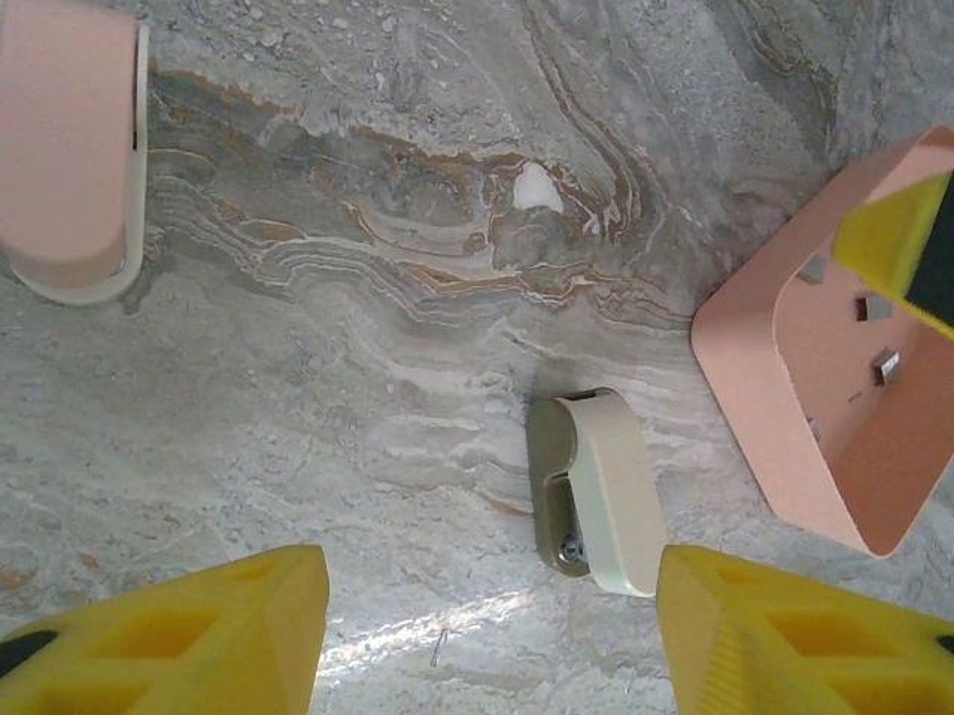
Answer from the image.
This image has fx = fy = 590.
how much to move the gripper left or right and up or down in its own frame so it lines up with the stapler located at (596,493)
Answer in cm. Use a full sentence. The in-plane displacement from the gripper axis to the stapler located at (596,493) amounts to 3.2cm right and 4.3cm down.
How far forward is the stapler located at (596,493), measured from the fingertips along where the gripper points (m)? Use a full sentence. In the gripper's forward direction, the gap from the tips to the stapler located at (596,493) measures 0.076m.
